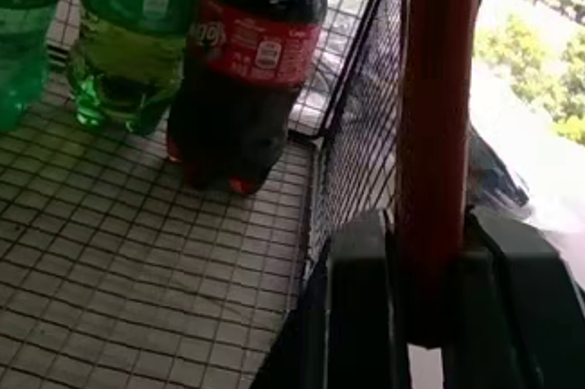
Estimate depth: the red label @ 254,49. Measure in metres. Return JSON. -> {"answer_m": 0.323}
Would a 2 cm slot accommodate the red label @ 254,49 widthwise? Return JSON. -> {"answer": false}
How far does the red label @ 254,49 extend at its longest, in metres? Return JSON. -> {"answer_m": 0.057}
